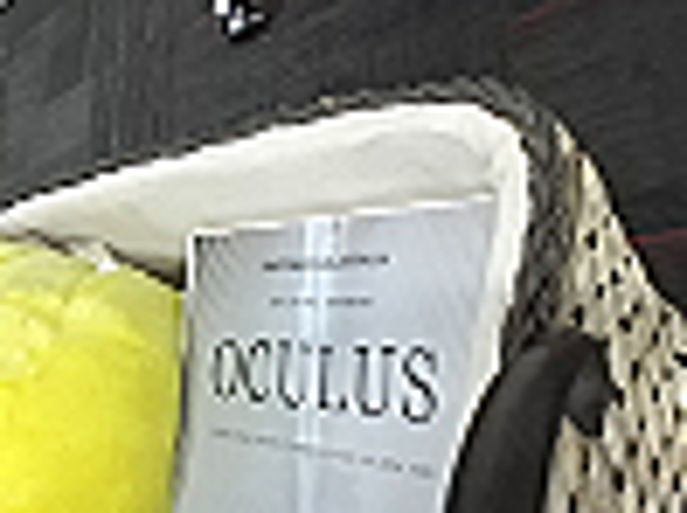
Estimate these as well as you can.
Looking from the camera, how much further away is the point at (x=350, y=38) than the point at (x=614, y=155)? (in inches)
11.3
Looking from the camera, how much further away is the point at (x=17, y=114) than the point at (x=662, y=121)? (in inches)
38.4
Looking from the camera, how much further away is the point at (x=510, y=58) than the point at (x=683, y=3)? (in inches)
4.6
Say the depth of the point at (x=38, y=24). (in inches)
66.8
